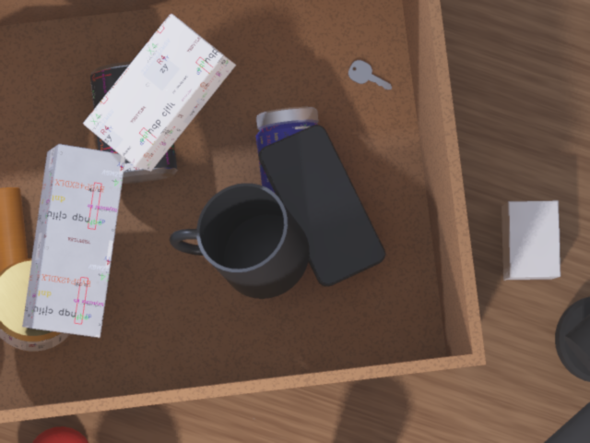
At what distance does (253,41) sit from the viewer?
187.8 cm

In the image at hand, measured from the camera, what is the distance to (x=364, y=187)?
6.132ft

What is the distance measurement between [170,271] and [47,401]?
0.175 meters

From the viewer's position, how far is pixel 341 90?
1.876 m

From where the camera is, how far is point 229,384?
163.4 cm

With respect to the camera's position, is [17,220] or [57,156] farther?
[17,220]

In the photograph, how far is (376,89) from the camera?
6.159ft

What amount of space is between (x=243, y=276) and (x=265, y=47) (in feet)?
0.935

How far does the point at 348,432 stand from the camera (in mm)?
1852

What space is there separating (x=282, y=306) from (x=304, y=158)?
158 mm

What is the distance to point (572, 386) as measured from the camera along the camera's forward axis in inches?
73.27

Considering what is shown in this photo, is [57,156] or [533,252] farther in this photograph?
[533,252]

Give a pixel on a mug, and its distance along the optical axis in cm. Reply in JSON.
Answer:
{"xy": [249, 241], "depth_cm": 178.4}

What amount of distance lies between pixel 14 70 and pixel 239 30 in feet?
0.747

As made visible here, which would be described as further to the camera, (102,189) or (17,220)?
(17,220)

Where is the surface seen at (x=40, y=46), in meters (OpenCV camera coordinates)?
(-0.254, -0.174, 1.872)

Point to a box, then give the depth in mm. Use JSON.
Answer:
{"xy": [530, 240], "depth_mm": 1821}

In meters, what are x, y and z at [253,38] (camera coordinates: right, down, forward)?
(-0.041, -0.183, 1.878)

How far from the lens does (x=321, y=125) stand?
6.145 feet
